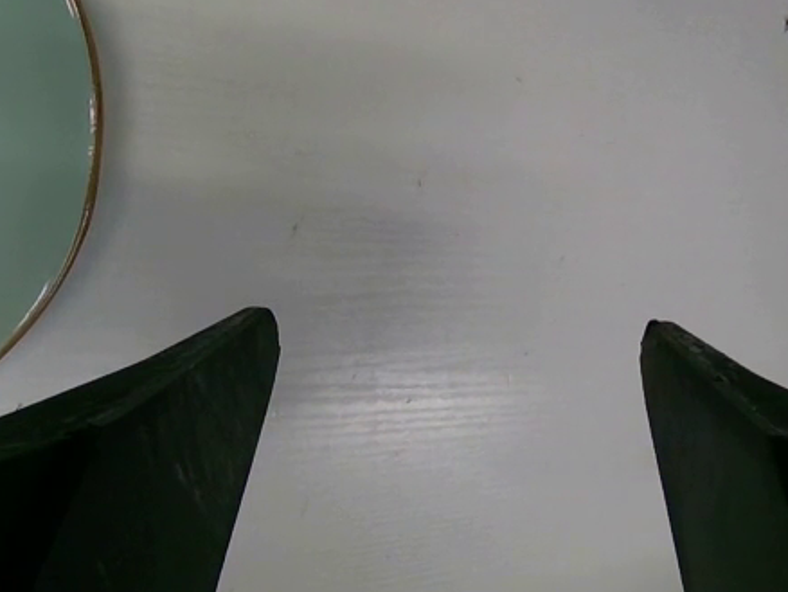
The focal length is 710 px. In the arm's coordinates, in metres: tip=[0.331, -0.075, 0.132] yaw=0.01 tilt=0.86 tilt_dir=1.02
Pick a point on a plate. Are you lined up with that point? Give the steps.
Plate: at (2, 60)
Spot straight below the gripper: (292, 243)
Error right in the image: about -0.079 m
Error up in the image: about 0.059 m
Image right, in the arm's axes = (cos(yaw), sin(yaw)) = (cos(0.01), sin(0.01)) = (1.000, 0.010)
Image up, in the arm's axes = (-sin(yaw), cos(yaw)) = (-0.010, 1.000)
Move = error right * image right + error up * image up = -0.079 * (1.000, 0.010) + 0.059 * (-0.010, 1.000) = (-0.080, 0.058) m
Target = tip + move = (0.331, -0.075) + (-0.080, 0.058) = (0.251, -0.017) m
Distance to move = sqrt((-0.080)^2 + 0.058^2) = 0.099 m
Lined up (within 0.02 m)? 0.099 >= 0.02, so no
